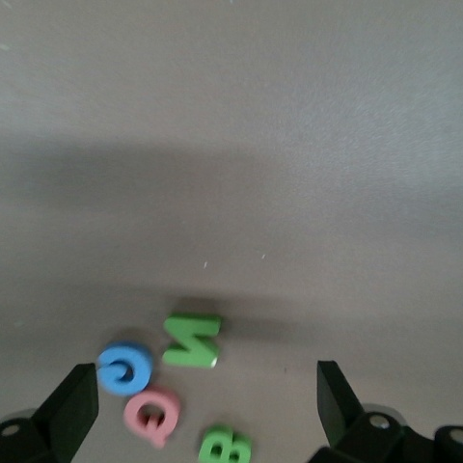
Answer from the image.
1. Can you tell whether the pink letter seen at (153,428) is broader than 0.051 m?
nope
